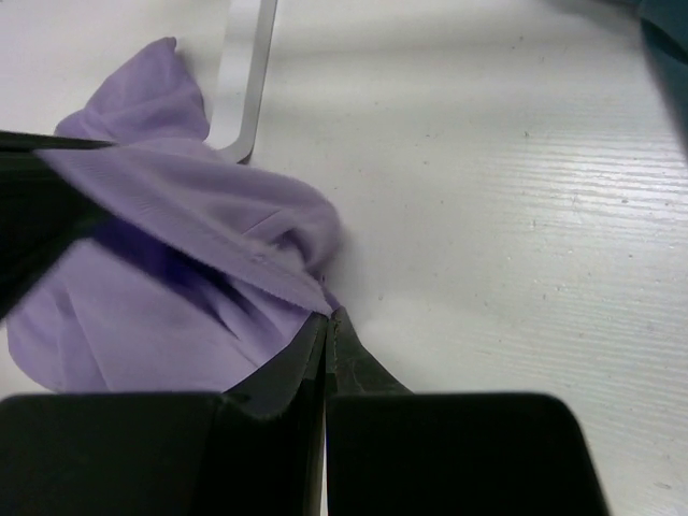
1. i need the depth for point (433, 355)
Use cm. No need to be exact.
26 centimetres
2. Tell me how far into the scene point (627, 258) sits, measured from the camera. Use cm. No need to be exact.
22 centimetres
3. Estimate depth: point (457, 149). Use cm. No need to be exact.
26 centimetres
